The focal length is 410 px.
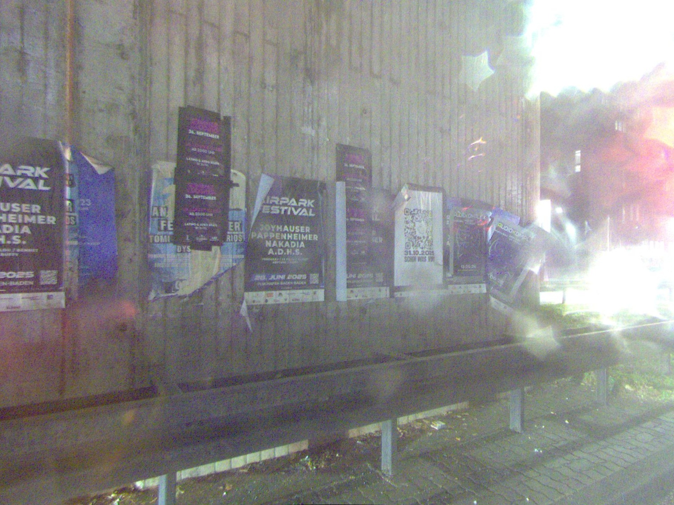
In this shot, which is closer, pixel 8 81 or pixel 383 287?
pixel 8 81

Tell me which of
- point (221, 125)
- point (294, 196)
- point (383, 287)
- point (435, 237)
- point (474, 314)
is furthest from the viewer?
point (474, 314)

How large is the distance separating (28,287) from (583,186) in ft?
162

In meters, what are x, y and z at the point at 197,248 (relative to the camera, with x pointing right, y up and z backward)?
(-0.85, 0.02, -2.52)

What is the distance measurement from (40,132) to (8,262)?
65cm

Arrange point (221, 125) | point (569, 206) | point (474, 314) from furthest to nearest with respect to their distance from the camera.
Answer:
1. point (569, 206)
2. point (474, 314)
3. point (221, 125)

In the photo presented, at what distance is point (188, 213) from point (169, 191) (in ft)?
0.54

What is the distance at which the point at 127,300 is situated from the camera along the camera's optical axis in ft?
7.74

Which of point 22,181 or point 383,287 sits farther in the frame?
point 383,287

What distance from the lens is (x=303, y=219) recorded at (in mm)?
2920

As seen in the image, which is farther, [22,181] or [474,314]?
[474,314]

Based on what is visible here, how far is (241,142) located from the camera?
2710 millimetres

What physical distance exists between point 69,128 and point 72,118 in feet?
0.19

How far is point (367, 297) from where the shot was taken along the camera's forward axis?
323cm

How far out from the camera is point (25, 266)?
2.08 m

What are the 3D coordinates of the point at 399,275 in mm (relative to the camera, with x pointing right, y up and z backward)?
(511, -185, -3413)

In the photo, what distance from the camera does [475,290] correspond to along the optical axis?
3.90m

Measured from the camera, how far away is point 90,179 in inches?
90.4

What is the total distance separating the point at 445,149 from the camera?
3.71 metres

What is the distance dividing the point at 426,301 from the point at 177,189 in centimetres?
220

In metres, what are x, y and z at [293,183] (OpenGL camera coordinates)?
(-0.30, 0.46, -2.85)

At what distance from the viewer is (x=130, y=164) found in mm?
2373

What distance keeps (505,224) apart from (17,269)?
364cm
